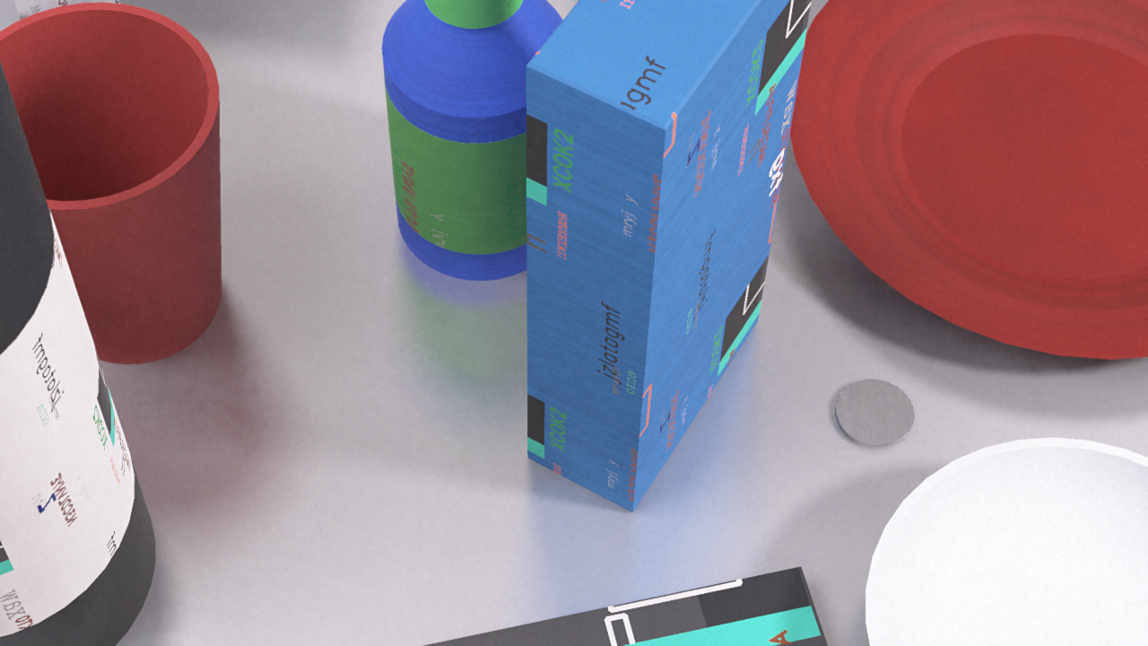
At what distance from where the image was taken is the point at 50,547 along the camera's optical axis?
20.66 inches

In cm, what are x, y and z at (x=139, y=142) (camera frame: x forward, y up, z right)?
(63.6, 5.7, -13.8)

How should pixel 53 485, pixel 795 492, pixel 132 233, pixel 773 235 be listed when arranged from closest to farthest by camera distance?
pixel 53 485 → pixel 132 233 → pixel 795 492 → pixel 773 235

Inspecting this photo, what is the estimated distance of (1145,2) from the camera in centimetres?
72.1

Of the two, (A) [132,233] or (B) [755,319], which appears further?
(B) [755,319]

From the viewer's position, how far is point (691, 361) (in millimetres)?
592

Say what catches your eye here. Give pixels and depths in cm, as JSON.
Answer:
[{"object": "box", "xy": [648, 221], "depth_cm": 49.2}, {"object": "coin", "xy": [874, 414], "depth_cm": 63.3}]

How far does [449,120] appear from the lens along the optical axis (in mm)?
595

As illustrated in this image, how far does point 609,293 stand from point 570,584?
113mm

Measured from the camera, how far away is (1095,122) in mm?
699

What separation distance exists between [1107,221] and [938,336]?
0.076m

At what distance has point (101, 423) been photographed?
1.730 feet

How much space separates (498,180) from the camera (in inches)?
24.36

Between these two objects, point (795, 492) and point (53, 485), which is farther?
point (795, 492)

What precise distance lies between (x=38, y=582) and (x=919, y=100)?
13.68 inches

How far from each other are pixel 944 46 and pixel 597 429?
223 mm

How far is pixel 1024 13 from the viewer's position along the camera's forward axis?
0.723 meters

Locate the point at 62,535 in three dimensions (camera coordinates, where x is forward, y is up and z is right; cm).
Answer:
(52.5, -5.6, -13.4)
